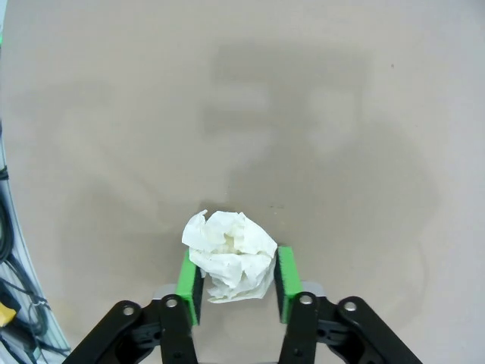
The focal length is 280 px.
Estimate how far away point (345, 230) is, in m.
0.15
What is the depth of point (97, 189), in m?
0.16
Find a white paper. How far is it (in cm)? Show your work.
Pixel: (229, 246)
Endpoints: (189, 255), (273, 259)
Size in the image = sqrt((273 - 189)^2 + (259 - 255)^2) = 84 px
Real size ≈ 4.1 cm
Depth = focal length * real size / size in the image = 280 * 4.1 / 84 = 13.7 cm
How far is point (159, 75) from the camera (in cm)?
13.6
